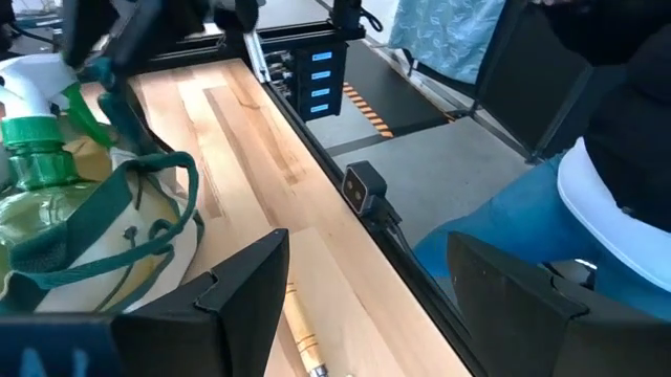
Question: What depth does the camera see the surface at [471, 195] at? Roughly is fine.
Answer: I'd say 162 centimeters.

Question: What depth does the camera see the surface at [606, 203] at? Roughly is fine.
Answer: I'd say 46 centimeters.

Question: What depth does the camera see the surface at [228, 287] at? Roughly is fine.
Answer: I'd say 7 centimeters.

